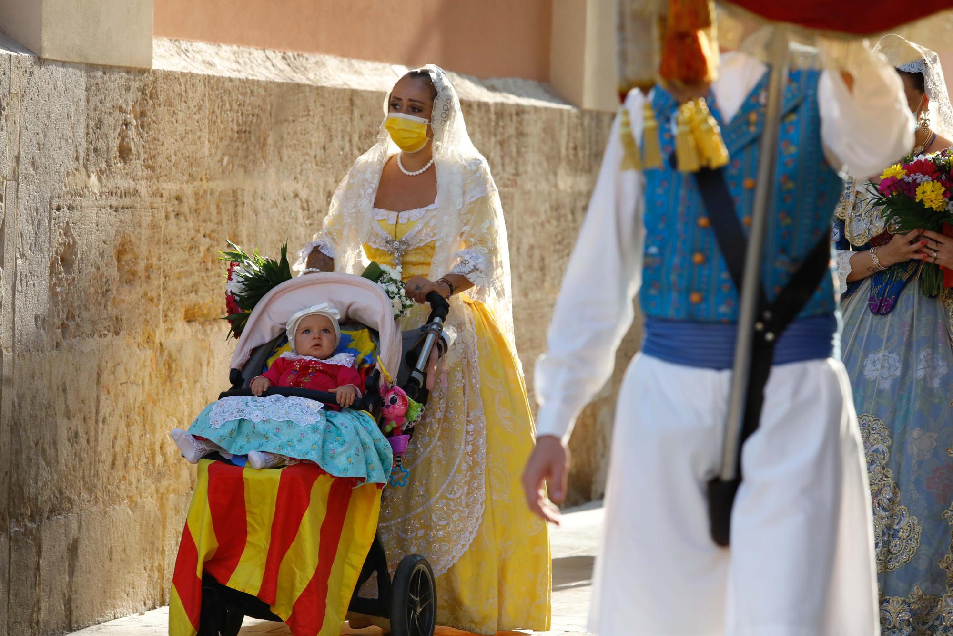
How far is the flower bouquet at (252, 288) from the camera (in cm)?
1015.6
